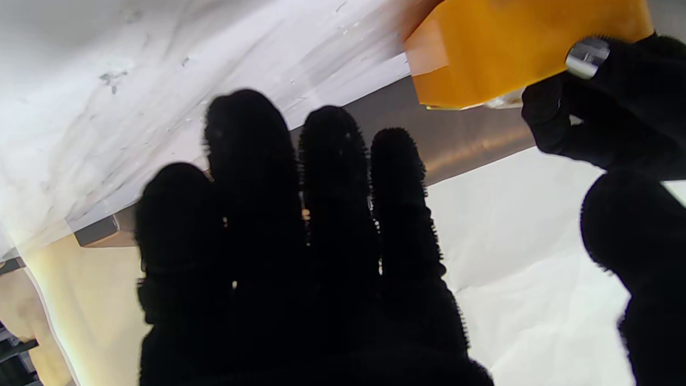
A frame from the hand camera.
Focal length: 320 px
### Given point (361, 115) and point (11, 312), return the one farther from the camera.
point (11, 312)

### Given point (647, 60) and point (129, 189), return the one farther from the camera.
point (129, 189)

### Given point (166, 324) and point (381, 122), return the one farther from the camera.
point (381, 122)

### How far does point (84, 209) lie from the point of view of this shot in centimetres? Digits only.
43.0

